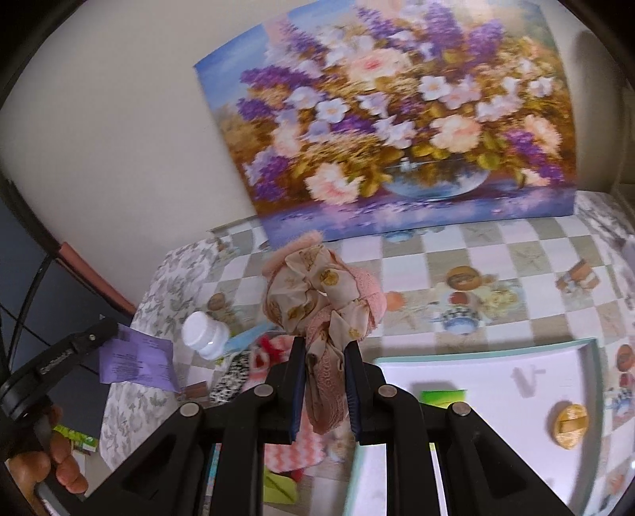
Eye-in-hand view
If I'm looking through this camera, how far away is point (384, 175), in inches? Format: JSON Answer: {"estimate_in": 12.9}
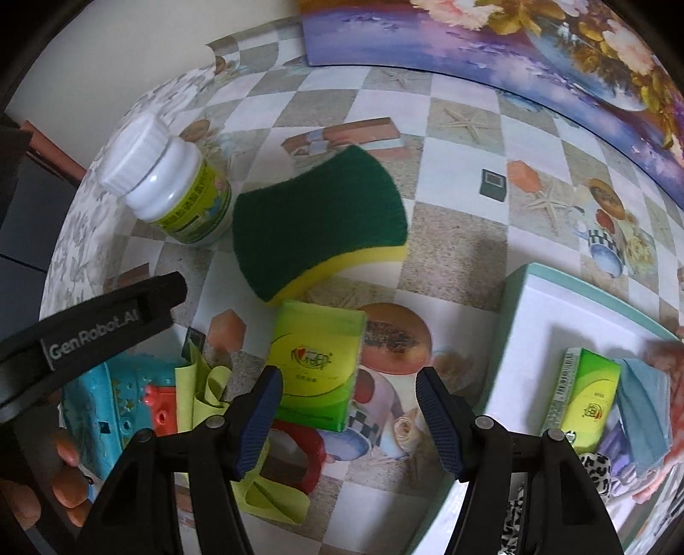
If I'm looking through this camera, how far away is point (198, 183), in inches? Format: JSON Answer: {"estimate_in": 5.1}
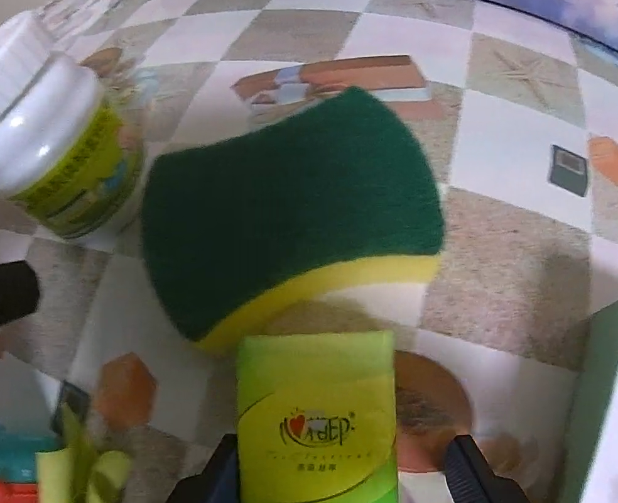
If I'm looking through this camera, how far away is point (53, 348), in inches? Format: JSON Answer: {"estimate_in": 5.7}
